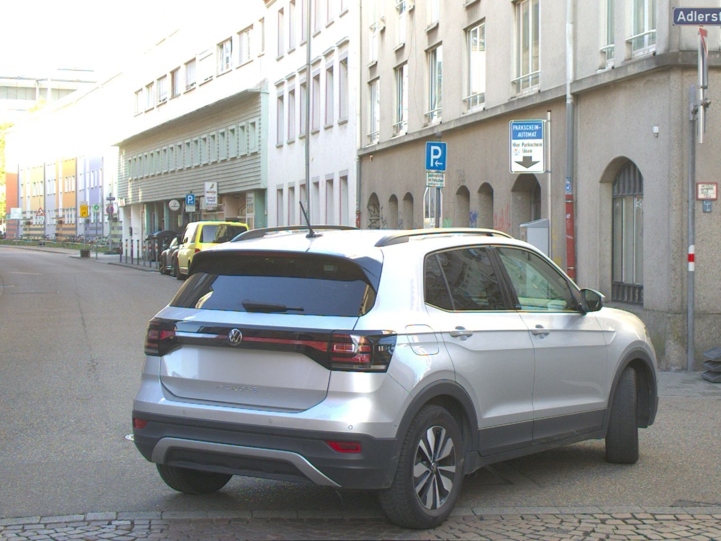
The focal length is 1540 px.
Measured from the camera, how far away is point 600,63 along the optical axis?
21005mm

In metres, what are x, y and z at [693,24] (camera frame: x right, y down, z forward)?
(3.53, -2.59, 16.36)

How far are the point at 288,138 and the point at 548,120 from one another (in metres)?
31.8

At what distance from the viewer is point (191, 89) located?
2881 inches

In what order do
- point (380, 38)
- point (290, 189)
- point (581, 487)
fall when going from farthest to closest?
1. point (290, 189)
2. point (380, 38)
3. point (581, 487)

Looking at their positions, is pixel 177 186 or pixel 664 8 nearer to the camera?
pixel 664 8

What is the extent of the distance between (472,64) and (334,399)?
21.4 metres

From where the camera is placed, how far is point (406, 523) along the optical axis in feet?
26.0

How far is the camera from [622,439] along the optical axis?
9943 mm

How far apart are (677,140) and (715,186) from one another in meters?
0.74

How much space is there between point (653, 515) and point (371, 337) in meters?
2.08

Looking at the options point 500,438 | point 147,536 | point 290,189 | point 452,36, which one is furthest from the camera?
point 290,189

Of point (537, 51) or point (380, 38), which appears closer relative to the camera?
point (537, 51)

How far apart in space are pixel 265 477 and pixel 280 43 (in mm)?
47578

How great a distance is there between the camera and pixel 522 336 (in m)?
8.79

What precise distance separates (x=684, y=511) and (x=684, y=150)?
9678 mm

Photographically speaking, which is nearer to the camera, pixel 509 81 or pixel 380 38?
pixel 509 81

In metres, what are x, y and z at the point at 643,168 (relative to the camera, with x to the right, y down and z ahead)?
(3.63, -1.30, 19.82)

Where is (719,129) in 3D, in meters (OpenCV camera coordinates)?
(4.14, -1.61, 17.81)

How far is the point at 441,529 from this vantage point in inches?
315

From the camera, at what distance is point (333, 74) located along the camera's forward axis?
4483 cm

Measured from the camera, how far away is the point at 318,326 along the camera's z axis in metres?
7.85

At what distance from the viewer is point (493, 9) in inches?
1057
